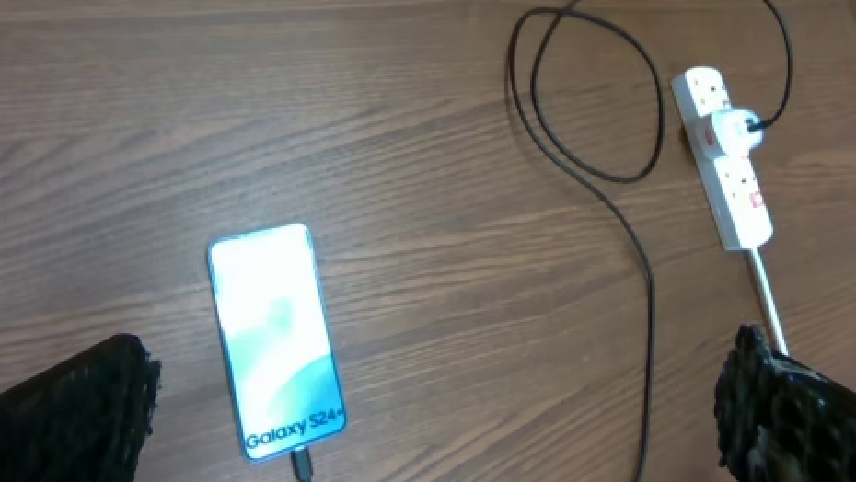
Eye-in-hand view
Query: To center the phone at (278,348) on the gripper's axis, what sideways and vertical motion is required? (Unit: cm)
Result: left: 12.3cm / down: 24.8cm
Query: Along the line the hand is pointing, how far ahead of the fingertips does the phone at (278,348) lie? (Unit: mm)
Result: 262mm
